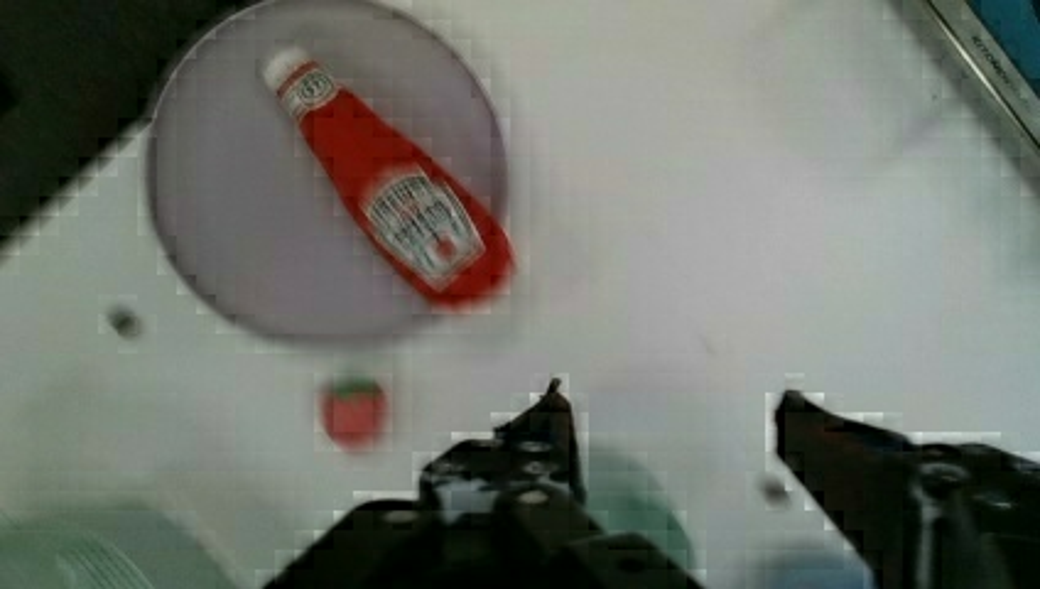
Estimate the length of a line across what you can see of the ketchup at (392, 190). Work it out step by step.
True size: about 21.0 cm
Opposite edges: (266, 64), (493, 291)
Size in the image = sqrt((493 - 266)^2 + (291 - 64)^2) = 321 px
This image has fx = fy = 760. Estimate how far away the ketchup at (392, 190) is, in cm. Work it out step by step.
Depth = focal length * true size / size in the image = 760 * 21.0 / 321 = 49.7 cm
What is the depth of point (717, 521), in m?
0.522
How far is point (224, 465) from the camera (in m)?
0.522
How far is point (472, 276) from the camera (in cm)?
48.4
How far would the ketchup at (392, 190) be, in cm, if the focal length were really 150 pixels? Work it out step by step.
Depth = focal length * true size / size in the image = 150 * 21.0 / 321 = 9.8 cm
